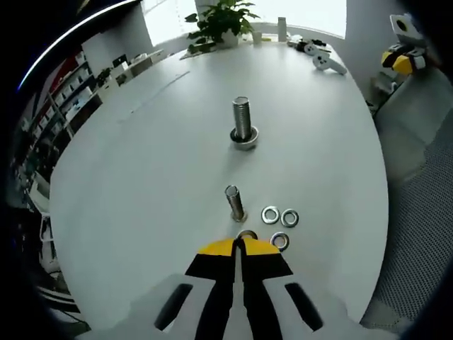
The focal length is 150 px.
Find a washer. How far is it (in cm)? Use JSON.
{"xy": [246, 233], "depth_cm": 13.8}
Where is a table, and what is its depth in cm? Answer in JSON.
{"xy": [141, 177], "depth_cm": 19.5}
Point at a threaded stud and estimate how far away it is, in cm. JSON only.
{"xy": [234, 203], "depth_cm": 11.2}
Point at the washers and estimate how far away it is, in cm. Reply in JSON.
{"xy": [266, 220], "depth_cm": 14.3}
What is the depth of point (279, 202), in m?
0.153
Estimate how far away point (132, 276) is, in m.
0.117
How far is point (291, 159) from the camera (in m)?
0.180
